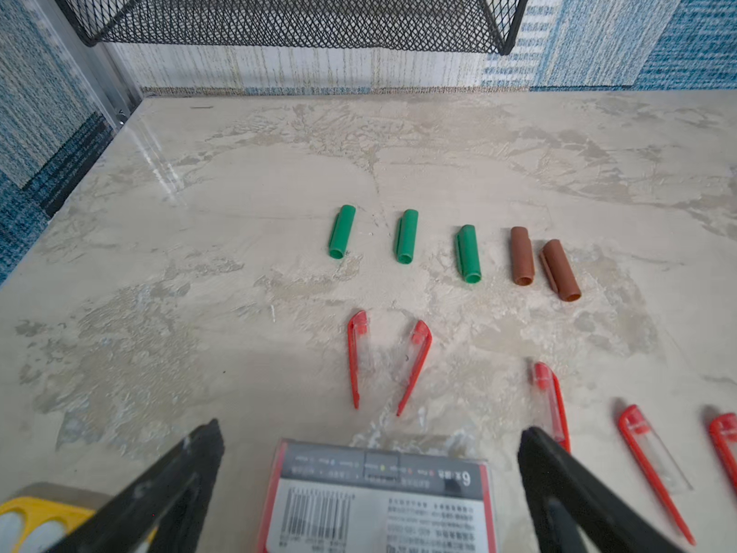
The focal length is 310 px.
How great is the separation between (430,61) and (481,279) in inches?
11.18

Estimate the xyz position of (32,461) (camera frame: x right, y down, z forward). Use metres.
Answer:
(-0.162, 0.084, 0.153)

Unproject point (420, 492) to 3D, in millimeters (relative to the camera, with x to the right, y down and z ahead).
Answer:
(22, 83, 129)

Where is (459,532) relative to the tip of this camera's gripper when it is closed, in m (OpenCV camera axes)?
(0.034, 0.045, 0.025)

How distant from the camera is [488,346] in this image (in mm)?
184

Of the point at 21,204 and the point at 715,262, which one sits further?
the point at 21,204

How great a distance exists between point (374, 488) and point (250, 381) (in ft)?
0.278

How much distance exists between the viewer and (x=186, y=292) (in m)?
0.208

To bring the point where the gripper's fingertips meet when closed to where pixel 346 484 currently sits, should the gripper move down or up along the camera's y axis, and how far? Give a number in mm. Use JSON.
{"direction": "down", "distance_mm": 33}

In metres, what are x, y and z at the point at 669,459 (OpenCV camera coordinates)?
(0.146, 0.083, 0.150)

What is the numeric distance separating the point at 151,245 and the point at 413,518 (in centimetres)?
23.7

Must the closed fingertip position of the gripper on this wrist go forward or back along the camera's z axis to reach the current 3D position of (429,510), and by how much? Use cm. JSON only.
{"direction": "forward", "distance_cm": 2.9}

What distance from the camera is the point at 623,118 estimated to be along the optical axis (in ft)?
1.078

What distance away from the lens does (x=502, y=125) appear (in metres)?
0.323

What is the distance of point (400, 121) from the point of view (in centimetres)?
32.8

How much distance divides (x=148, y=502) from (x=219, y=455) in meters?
0.031

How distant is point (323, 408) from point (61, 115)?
1.365ft

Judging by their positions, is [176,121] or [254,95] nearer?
[176,121]

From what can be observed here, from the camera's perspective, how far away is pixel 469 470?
0.439ft

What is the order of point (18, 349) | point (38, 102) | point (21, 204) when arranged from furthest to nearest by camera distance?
point (38, 102), point (21, 204), point (18, 349)

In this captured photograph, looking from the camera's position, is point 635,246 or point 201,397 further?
point 635,246

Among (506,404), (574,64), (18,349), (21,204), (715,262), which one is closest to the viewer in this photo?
(506,404)

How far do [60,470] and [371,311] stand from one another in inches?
6.65

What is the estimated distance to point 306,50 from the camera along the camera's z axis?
1.134ft

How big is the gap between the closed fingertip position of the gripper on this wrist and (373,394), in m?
0.073

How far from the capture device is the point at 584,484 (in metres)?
0.069

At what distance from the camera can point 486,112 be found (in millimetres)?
337
